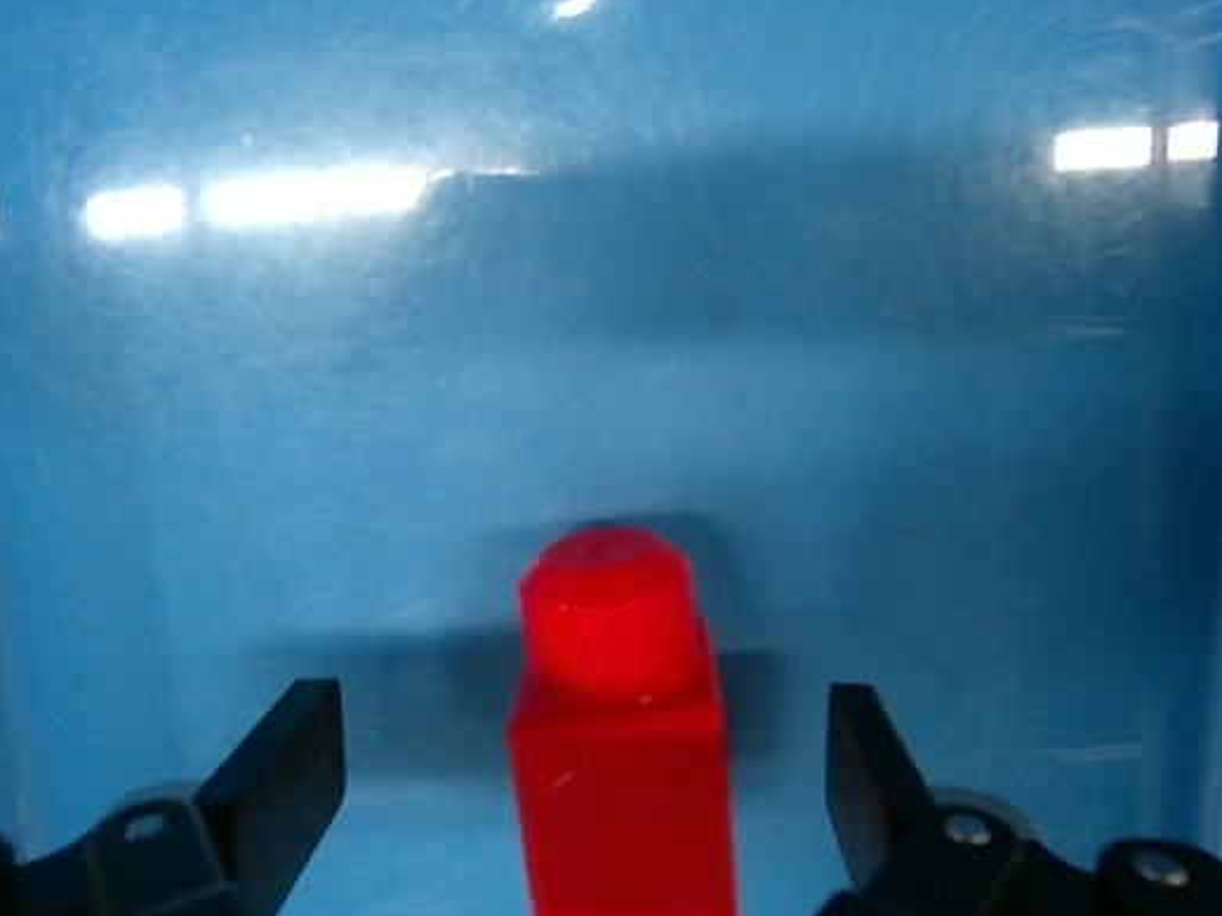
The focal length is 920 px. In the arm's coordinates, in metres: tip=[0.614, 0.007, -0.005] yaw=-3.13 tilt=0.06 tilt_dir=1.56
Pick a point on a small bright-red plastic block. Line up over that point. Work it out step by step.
Small bright-red plastic block: pixel (622, 780)
Spot straight below the gripper: (583, 746)
Error right in the picture ≈ 0.008 m
Error up in the picture ≈ 0.013 m (measured in the arm's xy plane; from this camera angle, the point appears below the landing spot)
Picture right, in the arm's axes = (cos(yaw), sin(yaw)) = (cos(-3.13), sin(-3.13)) = (-1.000, -0.012)
Picture up, in the arm's axes = (-sin(yaw), cos(yaw)) = (0.012, -1.000)
Move = error right × picture right + error up × picture up = 0.008 × (-1.000, -0.012) + 0.013 × (0.012, -1.000) = (-0.008, -0.013) m
Target = tip + move = (0.614, 0.007) + (-0.008, -0.013) = (0.606, -0.006) m
Length of the move = √((-0.008)² + (-0.013)²) = 0.015 m
Lined up before moving (within 0.02 m)? 0.015 < 0.02, so yes
